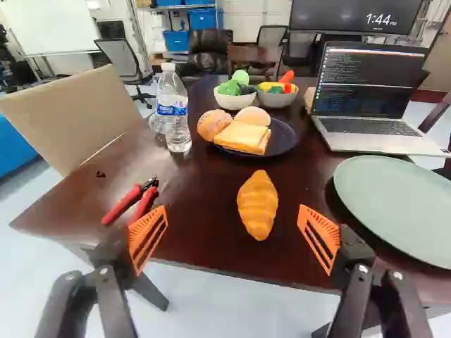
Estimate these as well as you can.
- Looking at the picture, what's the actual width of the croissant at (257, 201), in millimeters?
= 64
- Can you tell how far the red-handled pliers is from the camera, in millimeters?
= 314
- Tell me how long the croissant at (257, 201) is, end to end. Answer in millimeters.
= 92
